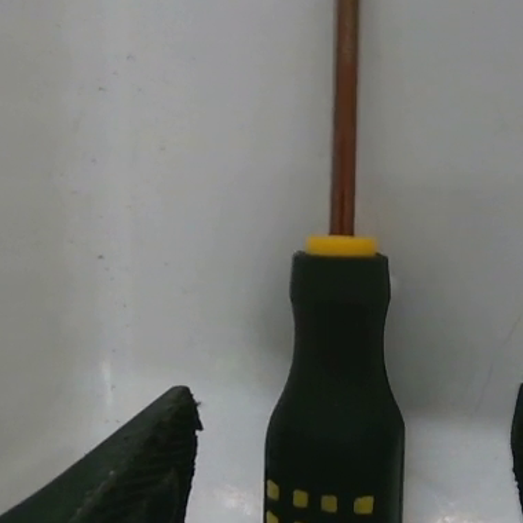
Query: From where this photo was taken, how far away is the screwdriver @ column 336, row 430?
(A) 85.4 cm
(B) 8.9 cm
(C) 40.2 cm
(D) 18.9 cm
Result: (B) 8.9 cm
